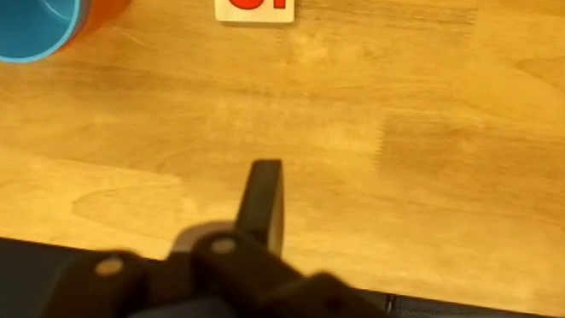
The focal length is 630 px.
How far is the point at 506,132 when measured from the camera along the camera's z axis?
0.428 meters

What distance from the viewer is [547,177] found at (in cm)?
43.3

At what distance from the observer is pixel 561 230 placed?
443 mm

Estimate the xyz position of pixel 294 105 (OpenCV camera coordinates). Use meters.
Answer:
(0.009, -0.038, 0.448)

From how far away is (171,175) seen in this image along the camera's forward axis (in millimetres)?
479

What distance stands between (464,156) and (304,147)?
0.116 metres

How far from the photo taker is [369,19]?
420mm

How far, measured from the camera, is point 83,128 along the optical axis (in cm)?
47.9

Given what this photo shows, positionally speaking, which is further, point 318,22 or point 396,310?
point 396,310

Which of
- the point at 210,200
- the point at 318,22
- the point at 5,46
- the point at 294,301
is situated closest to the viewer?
the point at 294,301

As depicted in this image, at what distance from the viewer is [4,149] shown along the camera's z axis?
0.494 m

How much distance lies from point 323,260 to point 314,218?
0.034 m

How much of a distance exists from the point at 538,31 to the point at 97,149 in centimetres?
32.8

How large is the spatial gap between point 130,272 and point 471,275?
0.400 meters

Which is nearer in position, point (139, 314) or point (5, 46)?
point (139, 314)

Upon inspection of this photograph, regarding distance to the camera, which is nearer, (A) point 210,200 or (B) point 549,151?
(B) point 549,151

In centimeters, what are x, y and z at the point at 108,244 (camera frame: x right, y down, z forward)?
(-13.3, 6.5, 50.6)

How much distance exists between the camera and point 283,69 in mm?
441

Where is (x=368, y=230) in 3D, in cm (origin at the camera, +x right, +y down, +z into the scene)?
(6.4, 5.3, 46.8)

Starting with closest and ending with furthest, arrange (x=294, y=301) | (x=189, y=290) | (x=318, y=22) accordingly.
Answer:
(x=294, y=301)
(x=189, y=290)
(x=318, y=22)

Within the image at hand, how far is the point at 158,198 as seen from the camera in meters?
0.487

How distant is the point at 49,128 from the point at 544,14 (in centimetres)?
36.4

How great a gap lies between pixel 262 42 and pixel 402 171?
0.136 metres
